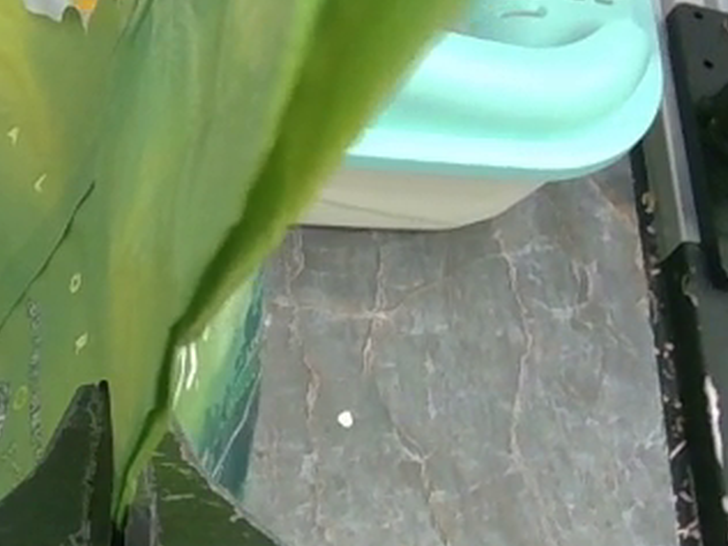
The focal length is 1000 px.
* **viewer distance to point (639,169):** 59.6 centimetres.
* **camera-to-point (600,507) distance:** 46.0 centimetres.
* **point (130,376) depth (from camera):** 12.8 centimetres.
* **point (155,388) distance to camera:** 11.9 centimetres.
* **true distance point (49,93) to point (143,431):** 9.9 centimetres.
